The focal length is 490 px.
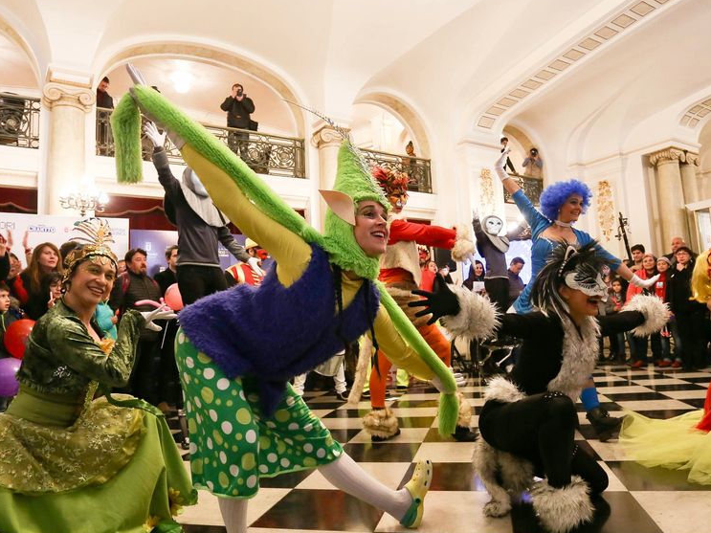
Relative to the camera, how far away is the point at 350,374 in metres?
5.43

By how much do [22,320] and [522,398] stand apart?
2976mm

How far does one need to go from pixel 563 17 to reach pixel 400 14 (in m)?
2.75

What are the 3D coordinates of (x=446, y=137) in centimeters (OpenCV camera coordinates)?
(195, -276, 1049)

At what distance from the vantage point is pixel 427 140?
10.7m

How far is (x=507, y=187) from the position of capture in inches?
126

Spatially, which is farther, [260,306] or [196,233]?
[196,233]

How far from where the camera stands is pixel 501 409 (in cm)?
158

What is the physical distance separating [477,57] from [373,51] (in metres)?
1.96

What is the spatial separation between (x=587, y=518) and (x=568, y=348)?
515 mm

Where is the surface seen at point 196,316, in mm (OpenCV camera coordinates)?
(-433, 137, 1345)

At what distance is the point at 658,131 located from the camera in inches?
412

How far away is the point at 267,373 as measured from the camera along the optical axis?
135 cm

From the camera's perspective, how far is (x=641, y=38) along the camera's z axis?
28.1 feet

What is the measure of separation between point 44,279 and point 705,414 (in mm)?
3797

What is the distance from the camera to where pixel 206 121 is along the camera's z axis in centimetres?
1240

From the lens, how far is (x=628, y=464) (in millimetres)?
2042

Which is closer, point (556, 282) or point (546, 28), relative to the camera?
point (556, 282)

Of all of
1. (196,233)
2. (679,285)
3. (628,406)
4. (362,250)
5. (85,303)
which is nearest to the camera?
(362,250)

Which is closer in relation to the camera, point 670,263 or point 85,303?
point 85,303

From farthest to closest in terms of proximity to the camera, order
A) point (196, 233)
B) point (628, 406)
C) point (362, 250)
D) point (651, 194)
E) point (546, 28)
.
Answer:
point (651, 194), point (546, 28), point (628, 406), point (196, 233), point (362, 250)

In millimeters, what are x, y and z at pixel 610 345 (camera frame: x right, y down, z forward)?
(3791, 1186, 7222)

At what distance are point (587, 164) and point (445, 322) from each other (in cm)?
1147
